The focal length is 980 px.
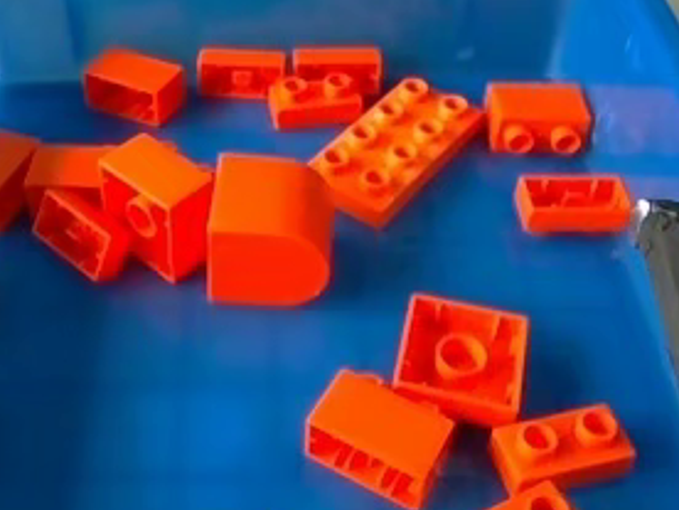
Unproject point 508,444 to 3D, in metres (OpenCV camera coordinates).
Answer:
(0.038, 0.044, 0.239)

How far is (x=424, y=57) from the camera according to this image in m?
0.35

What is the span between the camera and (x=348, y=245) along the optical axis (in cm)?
29.3

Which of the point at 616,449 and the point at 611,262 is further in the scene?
the point at 611,262

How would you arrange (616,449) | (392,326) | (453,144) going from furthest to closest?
(453,144), (392,326), (616,449)

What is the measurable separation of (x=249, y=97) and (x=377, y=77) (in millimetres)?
45

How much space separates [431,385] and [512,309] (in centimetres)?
4.1

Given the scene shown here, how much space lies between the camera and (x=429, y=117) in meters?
0.32

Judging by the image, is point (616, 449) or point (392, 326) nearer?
point (616, 449)

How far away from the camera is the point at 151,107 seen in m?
0.32

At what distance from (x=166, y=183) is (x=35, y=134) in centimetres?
8.3

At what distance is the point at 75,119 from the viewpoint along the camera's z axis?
33.0cm

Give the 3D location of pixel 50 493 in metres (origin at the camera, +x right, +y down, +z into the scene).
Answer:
(-0.070, 0.058, 0.235)

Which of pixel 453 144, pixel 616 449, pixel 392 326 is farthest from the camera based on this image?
pixel 453 144

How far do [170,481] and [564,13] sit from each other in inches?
8.19

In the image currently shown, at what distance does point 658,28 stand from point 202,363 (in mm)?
160

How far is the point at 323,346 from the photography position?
0.27 meters

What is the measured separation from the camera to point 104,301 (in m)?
0.27

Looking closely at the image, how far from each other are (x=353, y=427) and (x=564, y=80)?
16.5cm

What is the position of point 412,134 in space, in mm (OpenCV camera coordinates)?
(22, -39, 314)

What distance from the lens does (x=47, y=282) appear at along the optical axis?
278 mm

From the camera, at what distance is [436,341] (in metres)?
0.26

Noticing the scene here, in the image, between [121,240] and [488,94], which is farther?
[488,94]
